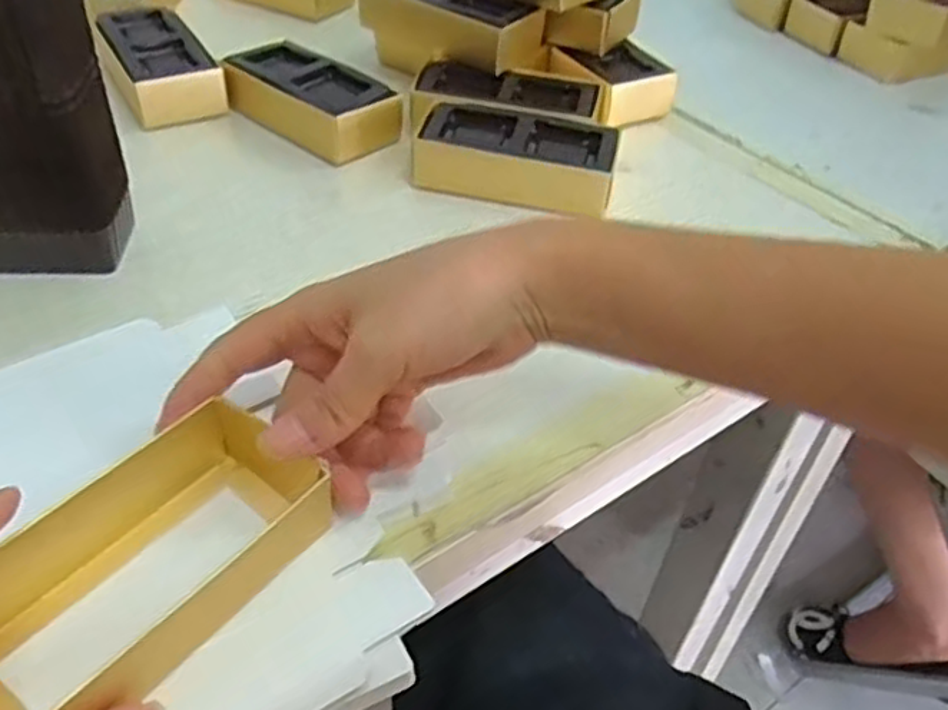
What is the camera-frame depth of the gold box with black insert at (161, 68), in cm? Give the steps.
Opposite edges: (147, 6), (172, 126)
True size across the line of sight ≈ 8.0 cm
Apparent size = √((172 − 147)² + (126 − 6)²) = 123 px
Focal length ≈ 830 px
Distance = focal length × true size / apparent size = 830 × 8.0 / 123 = 54.0 cm
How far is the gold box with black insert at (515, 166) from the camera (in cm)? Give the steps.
Opposite edges: (412, 140), (613, 175)
True size across the line of sight ≈ 11.8 cm
Apparent size = √((613 − 412)² + (175 − 140)²) = 204 px
Distance = focal length × true size / apparent size = 830 × 11.8 / 204 = 48.0 cm
